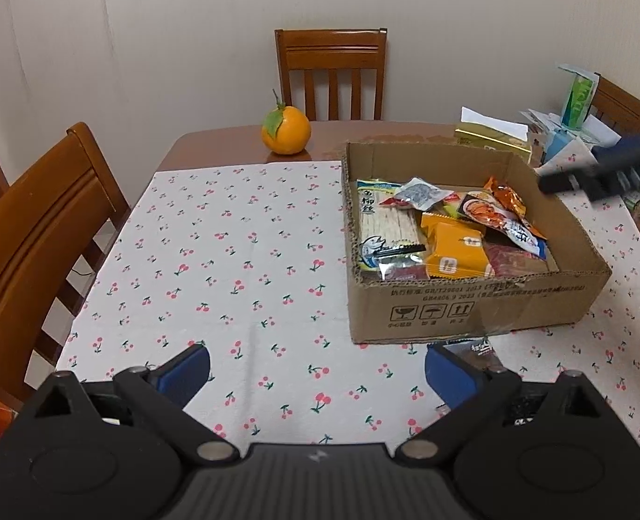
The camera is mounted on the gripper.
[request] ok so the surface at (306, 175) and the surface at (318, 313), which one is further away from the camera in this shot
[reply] The surface at (306, 175)
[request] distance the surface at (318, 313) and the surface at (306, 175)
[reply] 24.8 centimeters
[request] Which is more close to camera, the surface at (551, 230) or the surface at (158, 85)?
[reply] The surface at (551, 230)
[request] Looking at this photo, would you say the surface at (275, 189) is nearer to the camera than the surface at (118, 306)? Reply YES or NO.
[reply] NO
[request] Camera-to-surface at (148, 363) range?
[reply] 27.9 centimeters
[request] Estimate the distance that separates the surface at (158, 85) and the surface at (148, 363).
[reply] 125.4 centimeters
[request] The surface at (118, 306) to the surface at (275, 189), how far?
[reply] 25.8 centimeters
